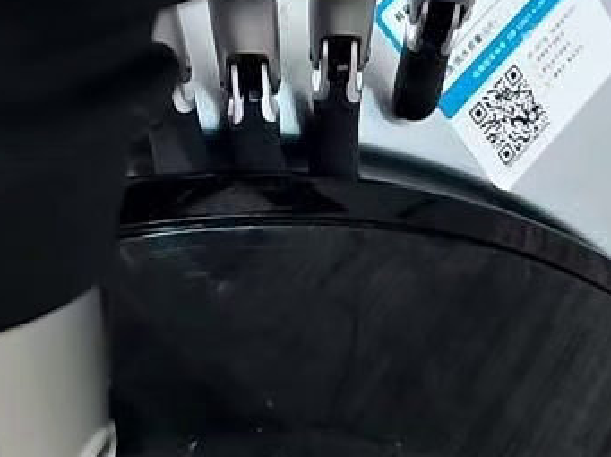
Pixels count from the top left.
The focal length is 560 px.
Prompt: Pick the farther one: the spot at [473, 199] or the spot at [133, 76].
Response: the spot at [473, 199]

Prompt: Pick the farther one: the spot at [371, 327] or the spot at [570, 60].
Response: the spot at [570, 60]

Prompt: Looking at this photo, what's the depth of the spot at [468, 192]?
Response: 19.6 centimetres

